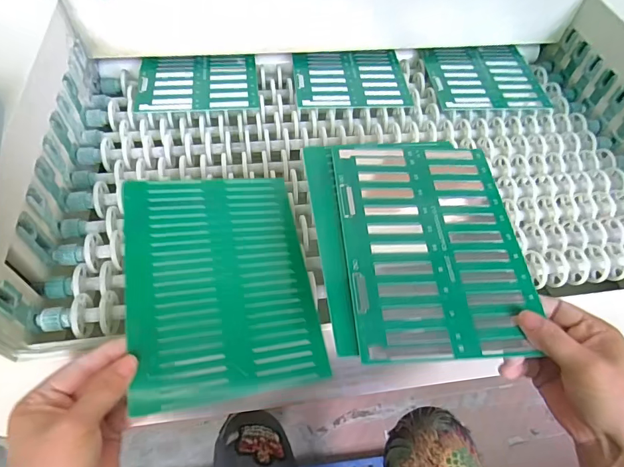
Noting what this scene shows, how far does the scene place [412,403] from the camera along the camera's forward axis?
1243 millimetres

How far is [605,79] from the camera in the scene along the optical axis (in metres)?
0.576

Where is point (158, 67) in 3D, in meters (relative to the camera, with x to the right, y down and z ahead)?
(-0.212, -0.230, 0.571)

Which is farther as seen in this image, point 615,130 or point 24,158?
point 615,130

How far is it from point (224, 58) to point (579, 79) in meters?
0.530

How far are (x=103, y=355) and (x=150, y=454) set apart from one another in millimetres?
1048

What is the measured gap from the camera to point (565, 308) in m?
0.339

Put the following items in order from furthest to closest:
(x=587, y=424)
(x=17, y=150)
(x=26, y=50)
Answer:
1. (x=26, y=50)
2. (x=17, y=150)
3. (x=587, y=424)

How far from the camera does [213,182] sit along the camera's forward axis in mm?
410

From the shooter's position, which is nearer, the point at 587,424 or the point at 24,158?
the point at 587,424

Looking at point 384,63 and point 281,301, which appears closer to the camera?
point 281,301

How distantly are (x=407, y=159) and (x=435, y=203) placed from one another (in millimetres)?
56

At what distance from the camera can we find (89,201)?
45.7 cm

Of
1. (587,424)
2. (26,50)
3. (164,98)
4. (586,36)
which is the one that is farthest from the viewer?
(586,36)

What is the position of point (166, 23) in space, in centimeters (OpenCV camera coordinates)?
(-19.6, -28.2, 55.3)

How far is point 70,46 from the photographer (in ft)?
1.676

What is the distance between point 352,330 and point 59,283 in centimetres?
28.8

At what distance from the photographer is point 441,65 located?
2.016 feet

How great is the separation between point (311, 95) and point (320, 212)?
0.830 feet

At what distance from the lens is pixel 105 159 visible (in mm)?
486

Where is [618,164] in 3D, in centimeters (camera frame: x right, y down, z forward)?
(40.2, -9.0, 54.1)

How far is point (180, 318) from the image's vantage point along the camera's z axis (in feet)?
1.099

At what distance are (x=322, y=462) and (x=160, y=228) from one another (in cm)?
101.7
